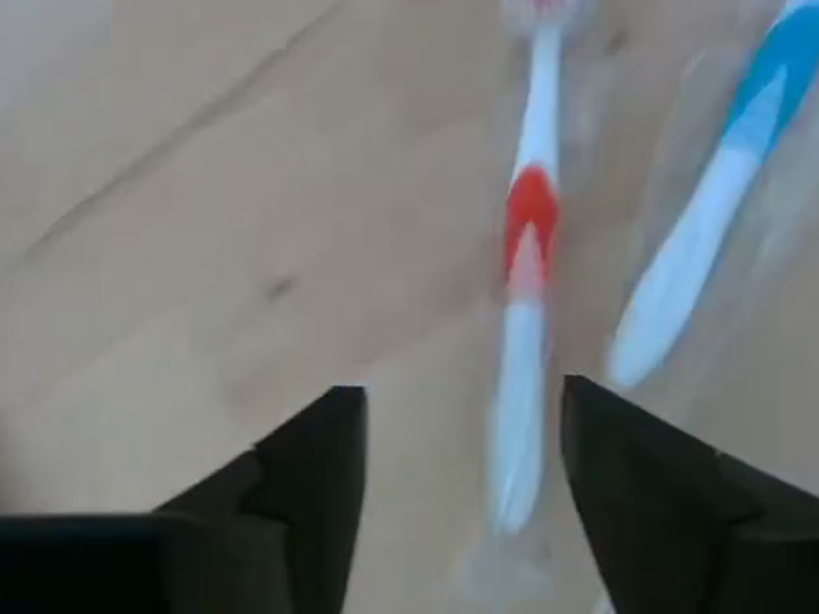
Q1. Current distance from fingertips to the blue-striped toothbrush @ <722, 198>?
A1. 7.8 centimeters.

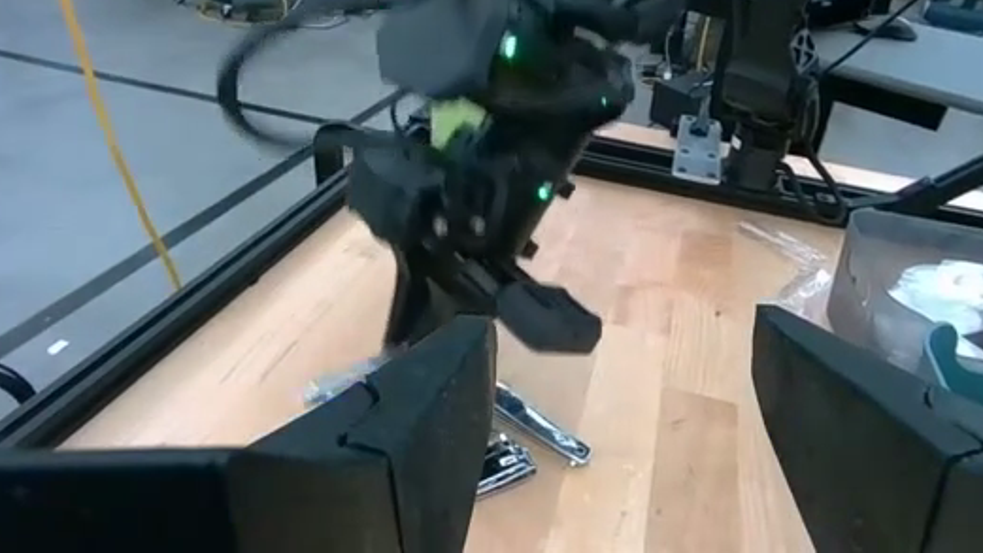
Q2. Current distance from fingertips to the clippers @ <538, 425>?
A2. 26.3 centimeters.

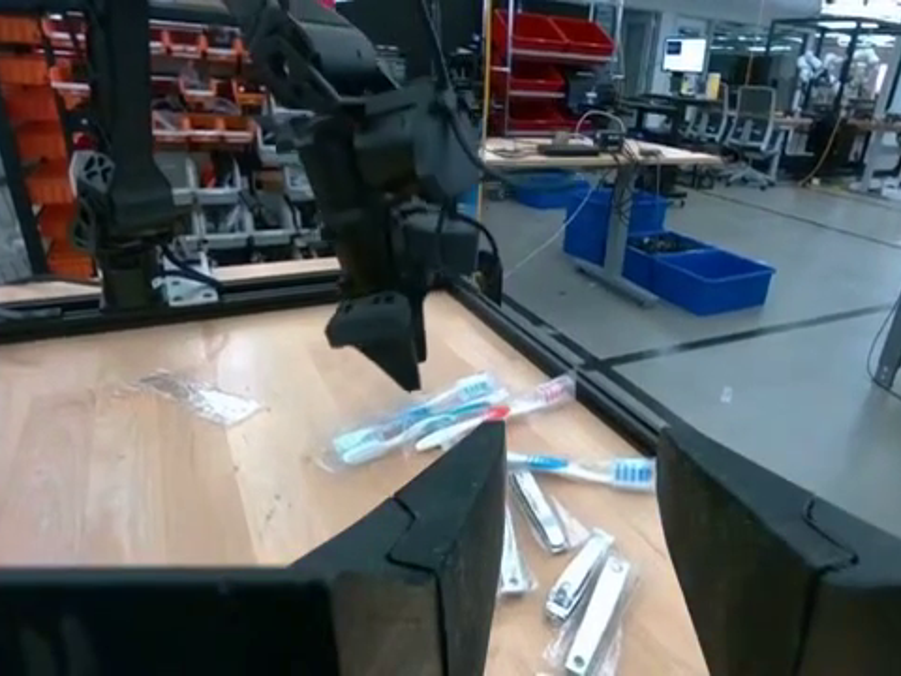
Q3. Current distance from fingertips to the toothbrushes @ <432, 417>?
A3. 42.2 centimeters.

